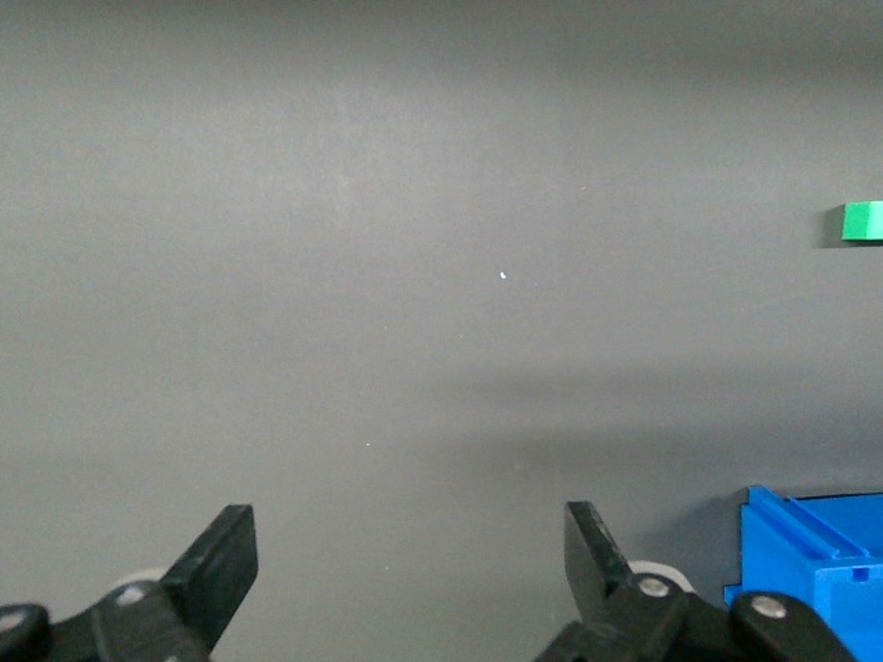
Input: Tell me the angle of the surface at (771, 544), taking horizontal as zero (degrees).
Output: 83°.
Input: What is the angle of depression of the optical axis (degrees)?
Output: 82°.
